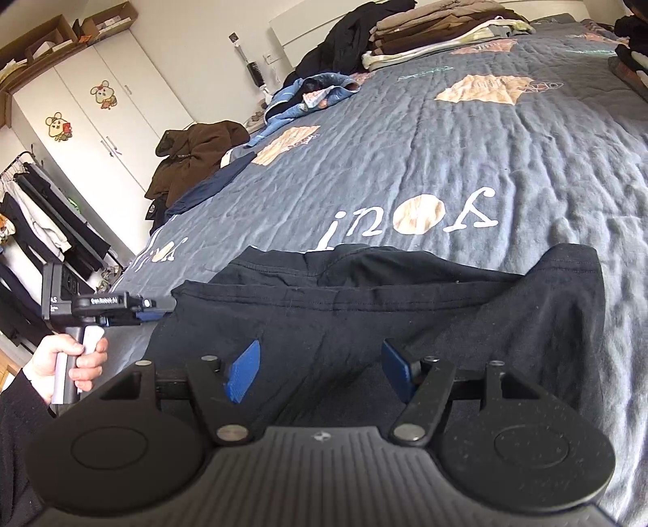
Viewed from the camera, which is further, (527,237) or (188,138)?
(188,138)

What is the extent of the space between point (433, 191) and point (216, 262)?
1.073ft

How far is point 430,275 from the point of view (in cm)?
21.8

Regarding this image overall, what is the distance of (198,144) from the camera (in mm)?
1104

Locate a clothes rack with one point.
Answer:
(36,219)

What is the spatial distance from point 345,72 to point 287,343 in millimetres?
1178

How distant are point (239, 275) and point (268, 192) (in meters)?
0.27

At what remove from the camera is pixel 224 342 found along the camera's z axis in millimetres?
280

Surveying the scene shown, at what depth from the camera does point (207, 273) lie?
443 millimetres

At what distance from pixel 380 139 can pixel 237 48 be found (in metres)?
1.81

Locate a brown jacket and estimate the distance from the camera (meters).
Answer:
(194,154), 1.096 meters

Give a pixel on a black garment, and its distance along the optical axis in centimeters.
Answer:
[405,295], 22.0 centimeters

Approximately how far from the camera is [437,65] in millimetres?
721

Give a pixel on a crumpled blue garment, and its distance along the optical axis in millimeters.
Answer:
(307, 93), 905 millimeters

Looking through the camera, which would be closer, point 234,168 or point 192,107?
point 234,168

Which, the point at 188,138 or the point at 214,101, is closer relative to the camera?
the point at 188,138

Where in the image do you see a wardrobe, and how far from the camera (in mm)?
(93, 118), 1480 mm

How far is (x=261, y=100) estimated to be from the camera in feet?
5.99

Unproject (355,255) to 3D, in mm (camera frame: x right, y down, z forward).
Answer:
(31, -16, 263)

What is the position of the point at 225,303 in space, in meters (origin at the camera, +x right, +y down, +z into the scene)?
(-0.097, 0.031, 0.301)

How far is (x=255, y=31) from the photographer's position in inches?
56.91

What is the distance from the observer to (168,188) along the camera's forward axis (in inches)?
47.35

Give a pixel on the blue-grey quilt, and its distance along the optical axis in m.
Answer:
(445, 154), 0.358 m
